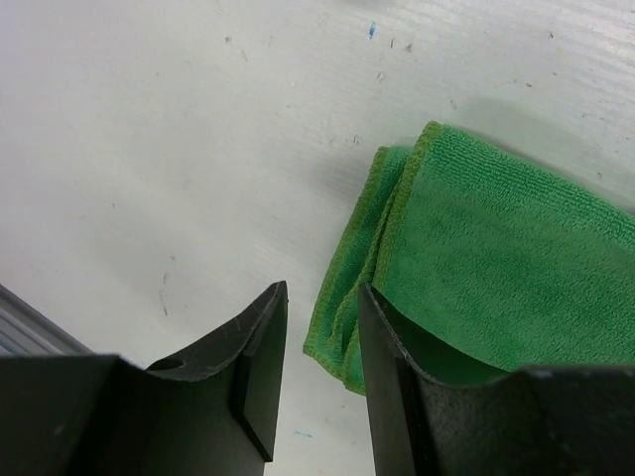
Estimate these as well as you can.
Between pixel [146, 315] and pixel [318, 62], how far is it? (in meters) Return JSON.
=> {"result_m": 0.251}
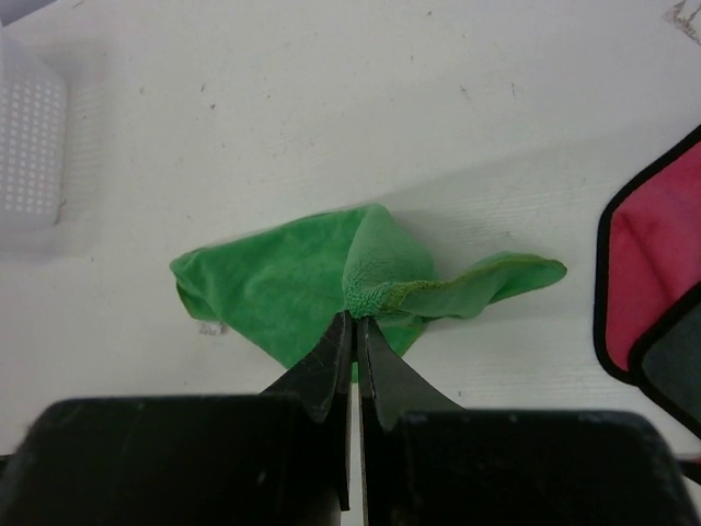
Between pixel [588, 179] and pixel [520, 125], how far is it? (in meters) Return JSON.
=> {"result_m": 0.072}
